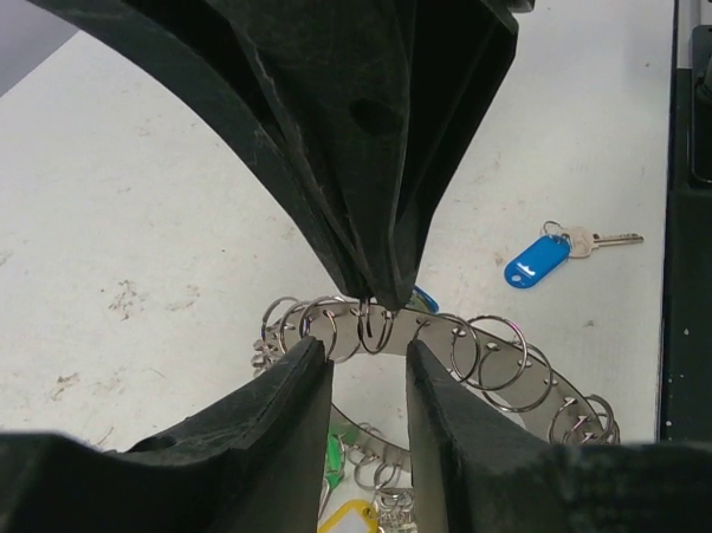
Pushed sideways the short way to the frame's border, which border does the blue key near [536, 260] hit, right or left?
right

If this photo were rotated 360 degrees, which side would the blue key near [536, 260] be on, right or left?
right

